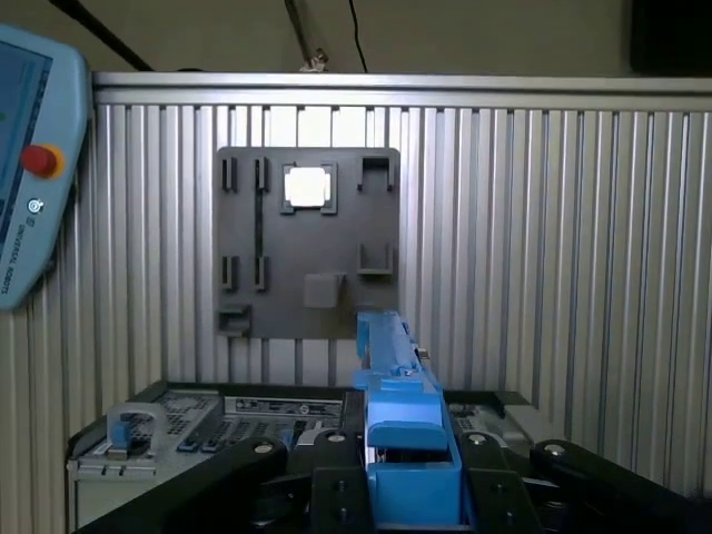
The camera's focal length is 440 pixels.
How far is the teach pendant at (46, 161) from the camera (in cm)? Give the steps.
Real span ≈ 24.3 cm
Edges: (46, 38), (46, 268)
Span in the image = 268 − 38 = 230 px
Depth = focal length × real span ÷ span in the image = 440 × 24.3 ÷ 230 = 46.5 cm
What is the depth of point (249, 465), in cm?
10.2
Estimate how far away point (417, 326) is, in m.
0.51
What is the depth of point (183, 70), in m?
1.26
